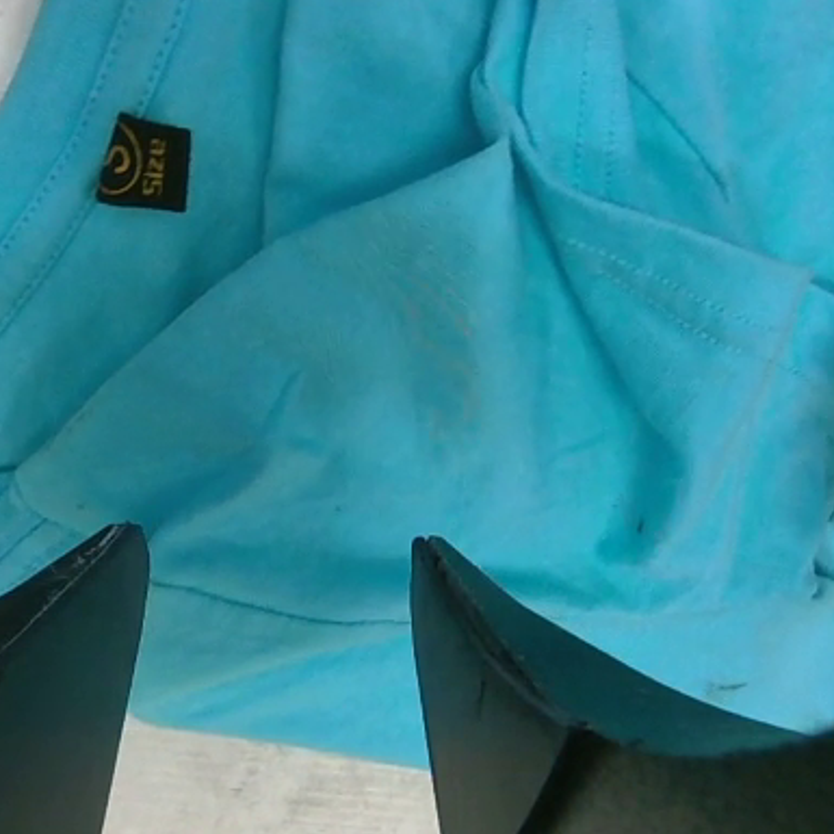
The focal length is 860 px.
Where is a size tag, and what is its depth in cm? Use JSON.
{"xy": [146, 167], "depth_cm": 15.5}
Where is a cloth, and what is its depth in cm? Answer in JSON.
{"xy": [555, 232], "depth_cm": 16.7}
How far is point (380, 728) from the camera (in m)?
0.239
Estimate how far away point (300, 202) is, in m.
0.165
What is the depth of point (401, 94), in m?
0.160
